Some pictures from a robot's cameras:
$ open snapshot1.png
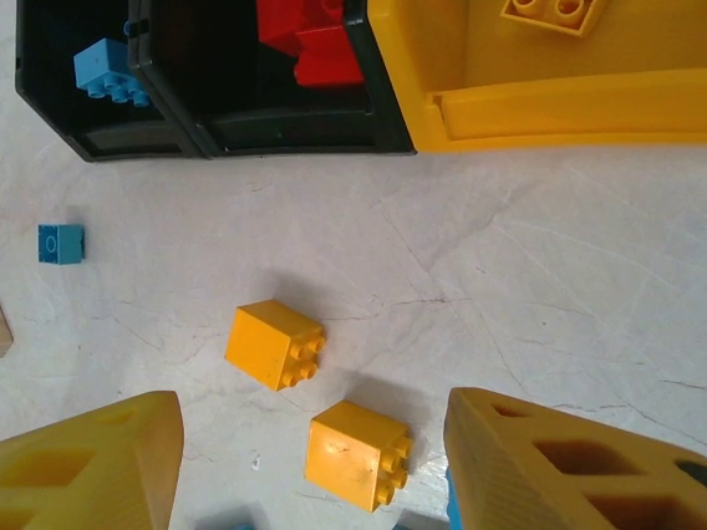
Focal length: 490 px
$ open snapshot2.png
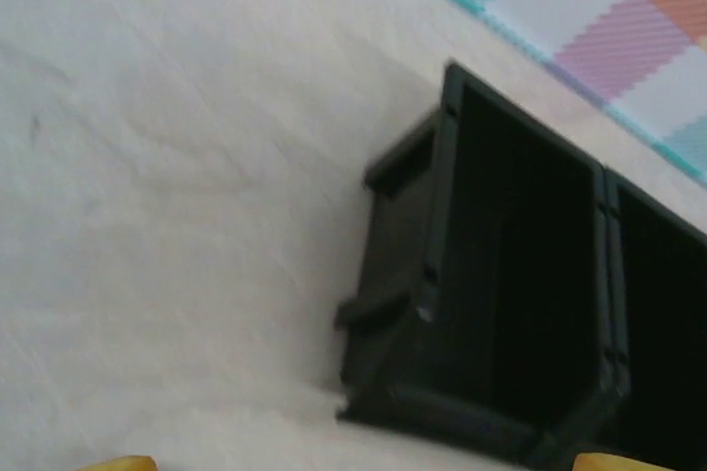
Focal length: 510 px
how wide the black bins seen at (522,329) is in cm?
13.9cm
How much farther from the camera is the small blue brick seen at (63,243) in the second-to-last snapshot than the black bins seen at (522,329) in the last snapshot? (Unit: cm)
8.1cm
